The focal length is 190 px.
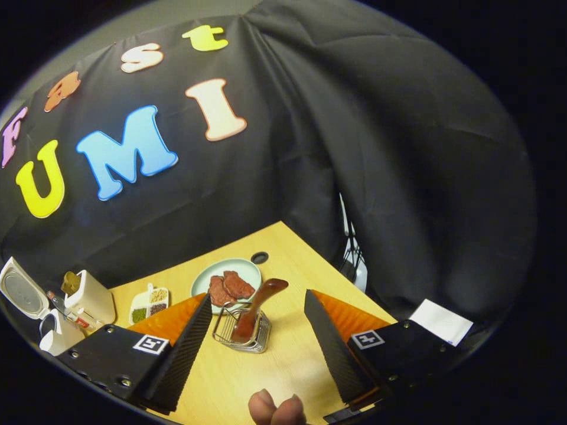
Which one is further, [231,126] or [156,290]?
[231,126]

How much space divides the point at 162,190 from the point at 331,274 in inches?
24.92

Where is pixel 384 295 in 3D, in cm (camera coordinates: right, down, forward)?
(48.4, 42.2, 71.3)

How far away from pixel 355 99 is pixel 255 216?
2.144 ft

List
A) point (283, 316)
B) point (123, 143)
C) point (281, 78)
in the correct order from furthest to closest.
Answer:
point (281, 78) → point (123, 143) → point (283, 316)

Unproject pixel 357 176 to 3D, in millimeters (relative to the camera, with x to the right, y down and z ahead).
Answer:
(261, -141, 617)

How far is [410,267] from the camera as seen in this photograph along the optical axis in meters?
0.583

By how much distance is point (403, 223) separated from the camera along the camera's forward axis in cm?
56.9

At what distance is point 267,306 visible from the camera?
0.393 metres

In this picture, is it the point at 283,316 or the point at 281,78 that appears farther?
the point at 281,78

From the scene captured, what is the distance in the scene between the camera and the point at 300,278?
451mm

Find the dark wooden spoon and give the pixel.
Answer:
(256, 307)

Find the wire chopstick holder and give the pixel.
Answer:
[241,333]

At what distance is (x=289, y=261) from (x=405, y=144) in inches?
21.65

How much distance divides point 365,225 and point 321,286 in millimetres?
358

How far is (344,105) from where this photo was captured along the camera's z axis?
538 millimetres

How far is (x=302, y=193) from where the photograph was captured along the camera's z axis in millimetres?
790

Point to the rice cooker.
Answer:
(30, 301)

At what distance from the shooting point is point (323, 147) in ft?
2.249

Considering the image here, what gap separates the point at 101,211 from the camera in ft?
1.516
